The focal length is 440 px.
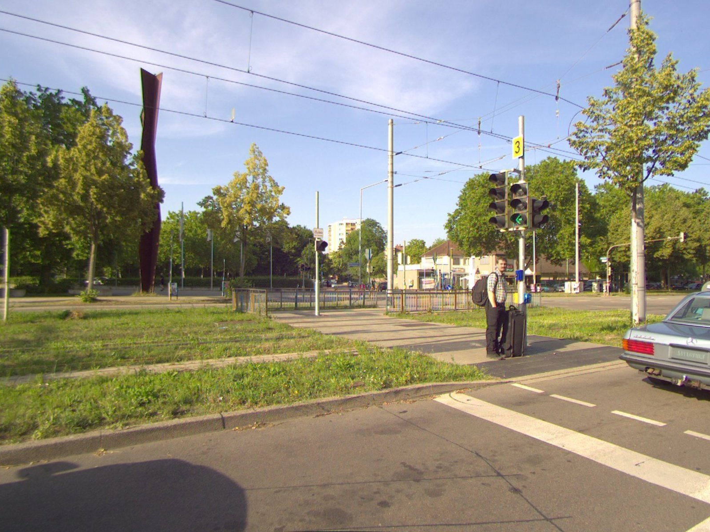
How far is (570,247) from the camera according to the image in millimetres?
53167

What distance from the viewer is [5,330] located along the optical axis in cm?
1006

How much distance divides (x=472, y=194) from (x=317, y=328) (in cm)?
4627

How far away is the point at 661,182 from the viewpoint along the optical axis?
240ft

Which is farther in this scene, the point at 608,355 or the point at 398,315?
the point at 398,315

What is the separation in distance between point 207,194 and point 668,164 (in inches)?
1065

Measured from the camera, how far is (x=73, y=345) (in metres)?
8.29

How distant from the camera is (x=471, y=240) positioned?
55413mm

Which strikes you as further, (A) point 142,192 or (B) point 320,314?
(A) point 142,192

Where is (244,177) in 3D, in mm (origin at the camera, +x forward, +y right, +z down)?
(30771, -7854, -6050)

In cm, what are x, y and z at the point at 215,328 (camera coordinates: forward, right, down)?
(1079, -347, 151)

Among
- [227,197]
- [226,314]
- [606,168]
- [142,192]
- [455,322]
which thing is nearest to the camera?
[606,168]

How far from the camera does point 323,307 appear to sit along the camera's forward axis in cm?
1897

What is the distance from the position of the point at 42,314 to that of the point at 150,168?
24902mm

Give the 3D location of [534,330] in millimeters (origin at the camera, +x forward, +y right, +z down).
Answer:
(11147, 4515, 1563)

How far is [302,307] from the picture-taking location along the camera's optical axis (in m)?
18.5

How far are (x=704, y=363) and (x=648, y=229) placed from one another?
2177 inches

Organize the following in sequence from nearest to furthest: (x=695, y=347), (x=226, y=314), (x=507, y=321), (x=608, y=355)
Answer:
(x=695, y=347) < (x=608, y=355) < (x=507, y=321) < (x=226, y=314)

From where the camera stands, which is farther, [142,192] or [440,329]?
[142,192]

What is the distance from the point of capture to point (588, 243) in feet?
187

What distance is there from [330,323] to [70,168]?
784 inches

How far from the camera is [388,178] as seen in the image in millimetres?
21821

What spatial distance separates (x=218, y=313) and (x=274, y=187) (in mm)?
19257
